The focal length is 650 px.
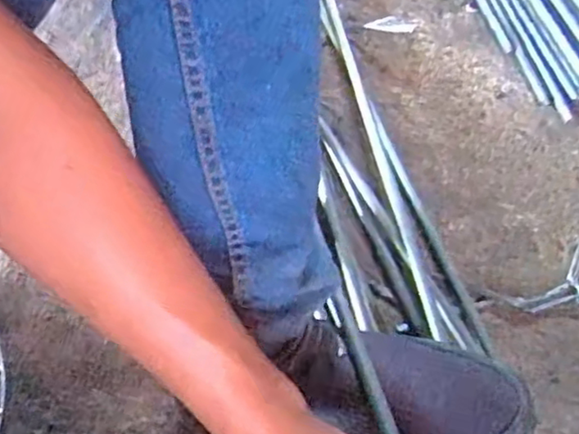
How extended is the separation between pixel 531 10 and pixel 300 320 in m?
0.565

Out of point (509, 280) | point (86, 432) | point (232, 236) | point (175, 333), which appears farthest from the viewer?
point (509, 280)

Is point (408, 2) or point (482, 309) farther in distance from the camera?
point (408, 2)

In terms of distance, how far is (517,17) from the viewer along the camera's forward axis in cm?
80.0

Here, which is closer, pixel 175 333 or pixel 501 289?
pixel 175 333

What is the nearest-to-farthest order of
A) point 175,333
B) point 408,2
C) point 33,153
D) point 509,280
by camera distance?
1. point 33,153
2. point 175,333
3. point 509,280
4. point 408,2

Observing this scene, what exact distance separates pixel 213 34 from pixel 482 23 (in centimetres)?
57.1

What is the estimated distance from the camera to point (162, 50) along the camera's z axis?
336 millimetres

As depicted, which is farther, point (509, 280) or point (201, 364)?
point (509, 280)

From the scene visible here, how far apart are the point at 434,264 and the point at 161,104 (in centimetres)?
33.9

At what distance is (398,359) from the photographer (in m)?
0.480

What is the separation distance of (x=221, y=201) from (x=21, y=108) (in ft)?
0.445

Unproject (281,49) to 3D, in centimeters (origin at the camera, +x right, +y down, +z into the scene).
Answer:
(-0.4, -9.0, 34.9)

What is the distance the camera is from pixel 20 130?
0.900ft

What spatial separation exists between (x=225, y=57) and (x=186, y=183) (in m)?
0.080

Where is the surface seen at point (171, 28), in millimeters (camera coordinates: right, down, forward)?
(-58, -93, 320)

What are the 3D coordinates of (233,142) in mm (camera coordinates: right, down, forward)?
(-31, -41, 363)

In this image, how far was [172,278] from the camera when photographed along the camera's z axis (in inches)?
12.51

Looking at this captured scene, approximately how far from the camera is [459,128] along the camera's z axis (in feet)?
2.342

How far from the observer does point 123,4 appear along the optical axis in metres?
0.341

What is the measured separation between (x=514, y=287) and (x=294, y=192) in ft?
0.964

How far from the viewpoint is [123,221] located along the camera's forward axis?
305 mm

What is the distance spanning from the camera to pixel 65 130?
0.930 feet
